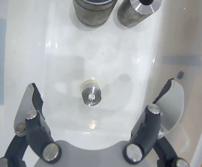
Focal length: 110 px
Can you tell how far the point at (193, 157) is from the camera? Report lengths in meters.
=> approx. 0.110 m
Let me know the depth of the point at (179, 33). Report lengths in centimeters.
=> approx. 13.6 cm
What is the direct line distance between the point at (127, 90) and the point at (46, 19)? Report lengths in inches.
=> approx. 6.4 in
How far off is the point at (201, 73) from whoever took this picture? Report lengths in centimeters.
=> approx. 10.7 cm
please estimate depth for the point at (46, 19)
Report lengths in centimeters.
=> approx. 14.9 cm
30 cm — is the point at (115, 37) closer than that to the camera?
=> yes
